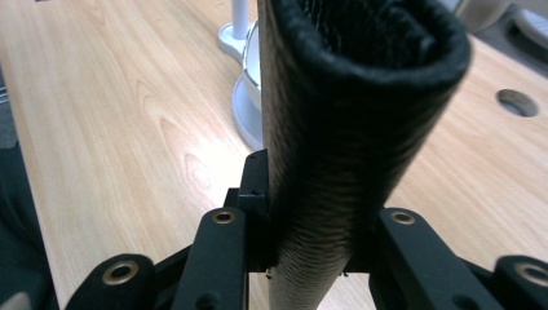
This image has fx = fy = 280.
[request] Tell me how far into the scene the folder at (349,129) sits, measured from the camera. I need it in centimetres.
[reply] 3.7 centimetres
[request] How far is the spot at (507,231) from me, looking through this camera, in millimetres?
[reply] 251 millimetres
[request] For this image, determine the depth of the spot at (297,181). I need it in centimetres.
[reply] 5.1 centimetres
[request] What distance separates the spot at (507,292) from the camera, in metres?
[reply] 0.055 metres
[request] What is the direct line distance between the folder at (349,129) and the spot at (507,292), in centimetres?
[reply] 5.0 centimetres
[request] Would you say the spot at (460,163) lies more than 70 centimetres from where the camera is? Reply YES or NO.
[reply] NO
